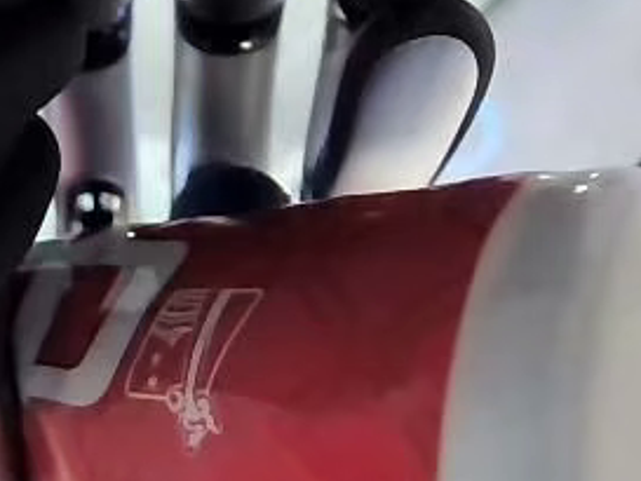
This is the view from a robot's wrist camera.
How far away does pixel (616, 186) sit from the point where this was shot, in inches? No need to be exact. 3 in.
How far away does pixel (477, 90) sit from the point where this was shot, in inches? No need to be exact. 5 in.
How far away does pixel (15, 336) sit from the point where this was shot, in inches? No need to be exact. 4 in.
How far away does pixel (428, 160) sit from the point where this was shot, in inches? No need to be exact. 5 in.
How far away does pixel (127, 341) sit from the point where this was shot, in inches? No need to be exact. 3 in.
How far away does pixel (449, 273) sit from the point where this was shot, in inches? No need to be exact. 3 in.
